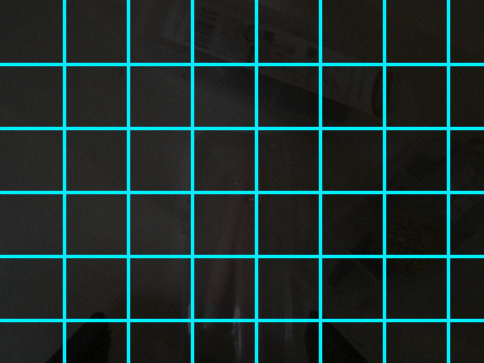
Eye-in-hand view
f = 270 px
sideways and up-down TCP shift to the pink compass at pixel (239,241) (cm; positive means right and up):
(1.5, 0.5)
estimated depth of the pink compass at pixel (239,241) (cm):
12.3
